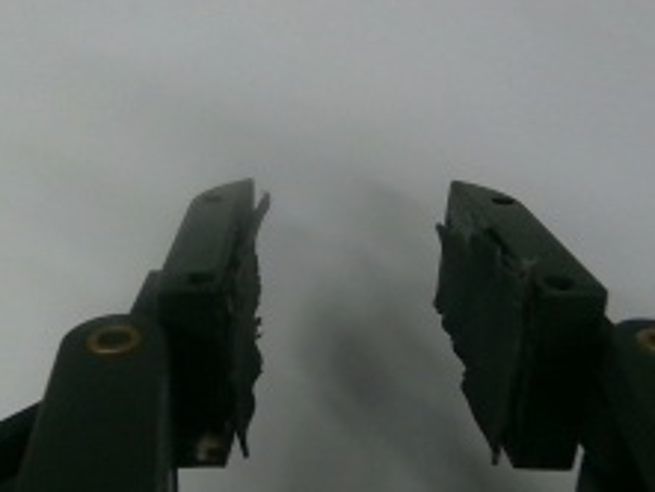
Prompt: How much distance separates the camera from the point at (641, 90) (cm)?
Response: 15.9

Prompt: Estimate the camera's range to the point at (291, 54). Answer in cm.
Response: 15.8

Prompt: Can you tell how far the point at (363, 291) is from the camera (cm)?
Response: 13.5

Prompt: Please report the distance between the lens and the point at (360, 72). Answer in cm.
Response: 15.7

